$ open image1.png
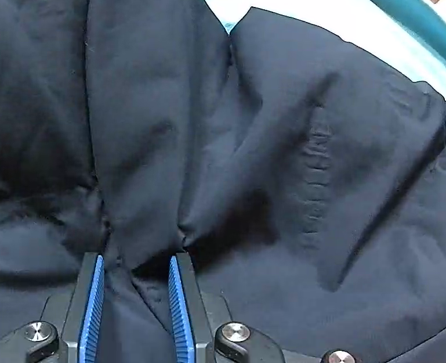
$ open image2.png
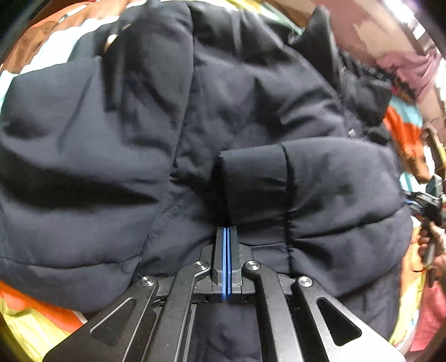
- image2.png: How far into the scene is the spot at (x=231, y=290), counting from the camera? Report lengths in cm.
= 6.7
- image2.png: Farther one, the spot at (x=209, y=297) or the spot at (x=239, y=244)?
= spot at (x=239, y=244)
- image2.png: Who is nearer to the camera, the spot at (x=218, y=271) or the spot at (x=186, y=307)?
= spot at (x=186, y=307)
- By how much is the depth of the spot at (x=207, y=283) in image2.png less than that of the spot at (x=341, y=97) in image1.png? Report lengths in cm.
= 7.8
